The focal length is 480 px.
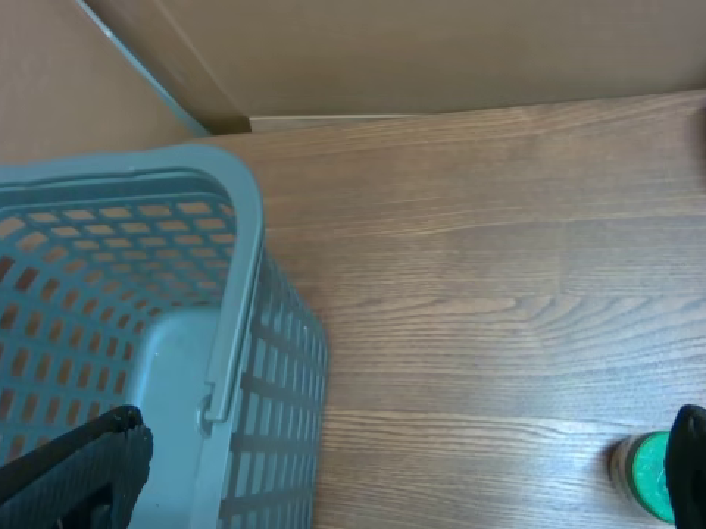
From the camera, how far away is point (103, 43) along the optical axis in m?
0.625

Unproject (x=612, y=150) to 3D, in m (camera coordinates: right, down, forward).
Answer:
(0.300, -0.132, 0.532)

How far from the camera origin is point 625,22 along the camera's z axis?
481mm

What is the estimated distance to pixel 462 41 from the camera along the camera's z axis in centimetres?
54.4

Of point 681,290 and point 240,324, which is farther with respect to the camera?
point 681,290

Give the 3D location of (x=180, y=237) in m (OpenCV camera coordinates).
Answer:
(-0.149, -0.024, 0.424)

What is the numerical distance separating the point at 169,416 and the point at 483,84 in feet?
1.818

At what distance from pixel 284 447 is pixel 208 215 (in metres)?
0.189

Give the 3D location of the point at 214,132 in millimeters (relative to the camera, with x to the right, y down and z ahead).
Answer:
(-227, -216, 799)

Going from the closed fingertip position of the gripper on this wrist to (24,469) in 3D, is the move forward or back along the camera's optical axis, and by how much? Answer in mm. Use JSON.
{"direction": "back", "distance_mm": 30}

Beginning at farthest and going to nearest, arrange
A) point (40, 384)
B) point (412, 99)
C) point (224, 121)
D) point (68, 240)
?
point (224, 121) → point (412, 99) → point (40, 384) → point (68, 240)

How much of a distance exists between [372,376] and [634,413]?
0.843 ft

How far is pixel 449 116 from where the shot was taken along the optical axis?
615 mm

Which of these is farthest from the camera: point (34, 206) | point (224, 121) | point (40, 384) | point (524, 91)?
point (224, 121)

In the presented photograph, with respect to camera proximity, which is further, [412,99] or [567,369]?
[412,99]

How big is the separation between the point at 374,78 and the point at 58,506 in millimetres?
625

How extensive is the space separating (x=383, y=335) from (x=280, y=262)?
16.6 centimetres

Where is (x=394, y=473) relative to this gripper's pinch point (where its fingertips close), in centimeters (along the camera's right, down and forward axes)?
(3.7, 17.4, 37.6)

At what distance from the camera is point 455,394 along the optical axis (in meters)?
0.483

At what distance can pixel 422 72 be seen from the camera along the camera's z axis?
0.598 meters

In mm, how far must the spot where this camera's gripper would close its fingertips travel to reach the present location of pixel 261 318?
234

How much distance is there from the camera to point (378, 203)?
1.955 feet

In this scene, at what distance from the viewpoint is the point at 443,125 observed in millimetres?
613

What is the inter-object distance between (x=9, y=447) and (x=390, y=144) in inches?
19.77

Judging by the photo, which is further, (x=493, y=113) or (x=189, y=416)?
(x=493, y=113)

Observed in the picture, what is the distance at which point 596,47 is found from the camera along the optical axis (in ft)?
1.695

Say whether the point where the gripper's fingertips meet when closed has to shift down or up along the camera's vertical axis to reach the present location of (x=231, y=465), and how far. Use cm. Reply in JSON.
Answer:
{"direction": "down", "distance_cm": 8.0}
